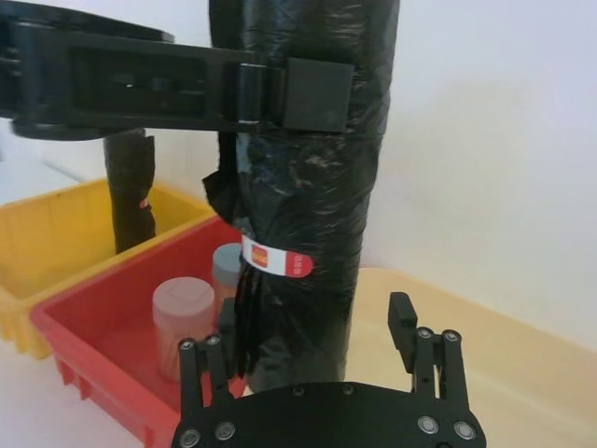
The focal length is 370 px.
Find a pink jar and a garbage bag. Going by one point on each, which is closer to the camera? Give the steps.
Pink jar: at (183, 299), depth ≈ 28.0 cm
Garbage bag: at (129, 151), depth ≈ 36.7 cm
Depths: 28.0 < 36.7
Closer: pink jar
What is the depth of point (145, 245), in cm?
35.1
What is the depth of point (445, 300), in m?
0.334
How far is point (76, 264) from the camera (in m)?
0.436
